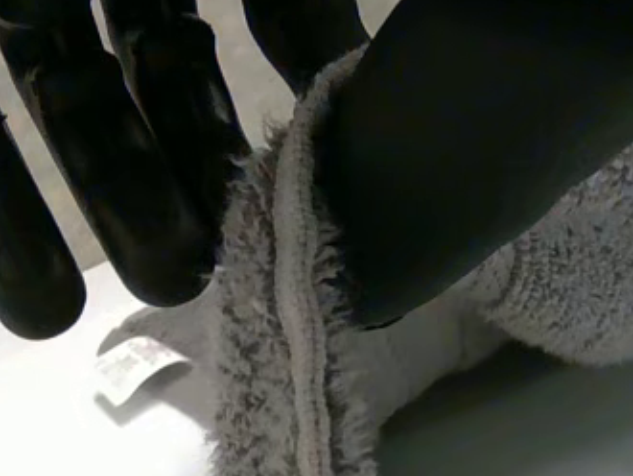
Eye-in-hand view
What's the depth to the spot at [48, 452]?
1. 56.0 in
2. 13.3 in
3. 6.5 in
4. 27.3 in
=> 2. 13.3 in
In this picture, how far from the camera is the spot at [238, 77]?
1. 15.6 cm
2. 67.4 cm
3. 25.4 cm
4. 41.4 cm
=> 2. 67.4 cm
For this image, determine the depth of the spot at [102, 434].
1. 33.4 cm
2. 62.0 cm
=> 1. 33.4 cm
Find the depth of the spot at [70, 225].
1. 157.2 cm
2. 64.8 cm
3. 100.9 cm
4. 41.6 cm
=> 2. 64.8 cm
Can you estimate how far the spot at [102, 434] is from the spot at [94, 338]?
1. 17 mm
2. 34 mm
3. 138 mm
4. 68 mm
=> 3. 138 mm
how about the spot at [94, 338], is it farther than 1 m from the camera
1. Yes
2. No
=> 2. No
